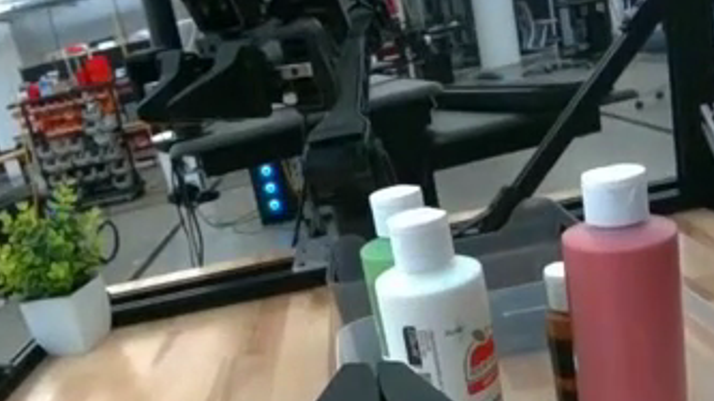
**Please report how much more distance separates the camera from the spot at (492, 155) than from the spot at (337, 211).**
1.6 feet

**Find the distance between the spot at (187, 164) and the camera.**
4.1 feet

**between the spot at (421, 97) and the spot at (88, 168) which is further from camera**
the spot at (88, 168)

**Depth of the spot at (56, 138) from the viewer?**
16.0 feet

